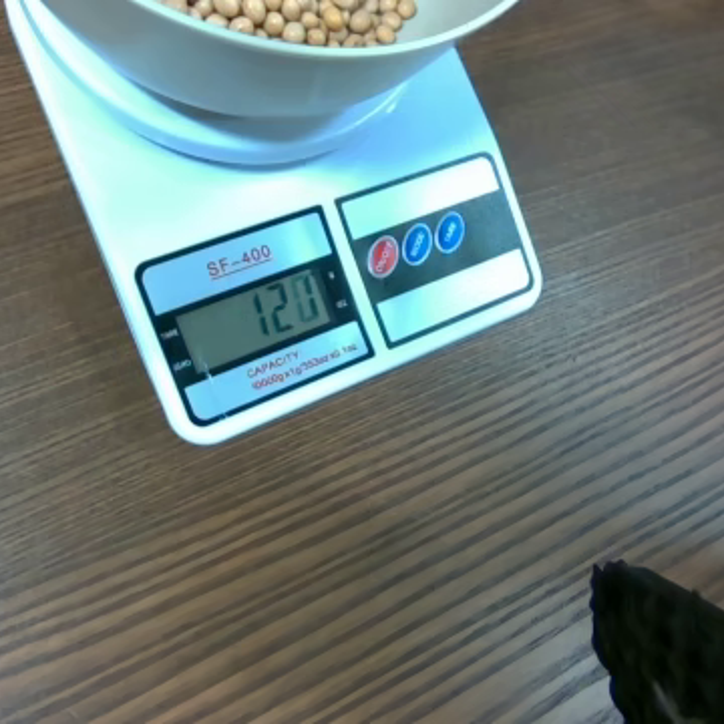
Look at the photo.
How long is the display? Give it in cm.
4.9 centimeters.
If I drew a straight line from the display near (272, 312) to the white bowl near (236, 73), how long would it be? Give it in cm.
8.4 centimeters.
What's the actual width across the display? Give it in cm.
2.0 centimeters.
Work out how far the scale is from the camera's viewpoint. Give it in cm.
22.4 centimeters.
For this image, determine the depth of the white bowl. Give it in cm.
15.1 centimeters.
